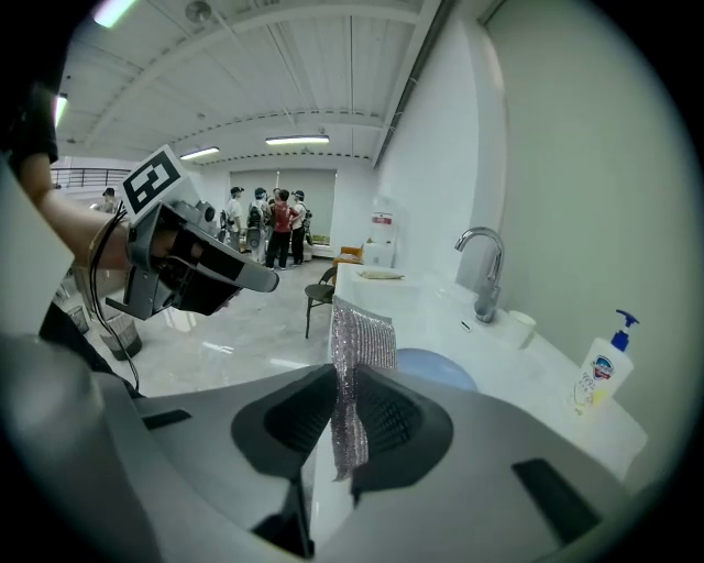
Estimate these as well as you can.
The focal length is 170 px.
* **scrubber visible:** yes
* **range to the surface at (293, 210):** 121.4 in
